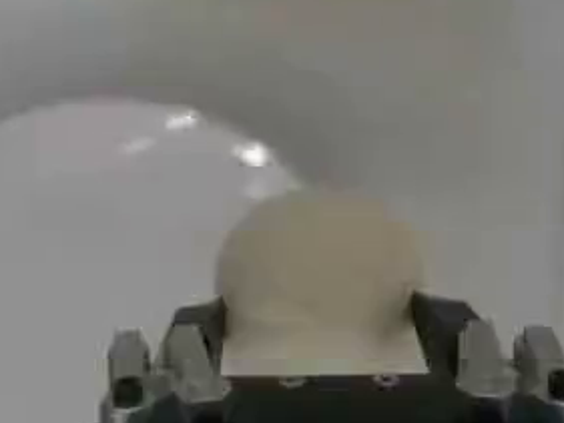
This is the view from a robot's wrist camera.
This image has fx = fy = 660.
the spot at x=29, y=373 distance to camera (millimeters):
396
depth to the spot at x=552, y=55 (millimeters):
512
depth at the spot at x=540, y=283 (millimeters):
514
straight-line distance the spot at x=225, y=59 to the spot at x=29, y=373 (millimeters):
229
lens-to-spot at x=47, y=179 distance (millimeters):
385
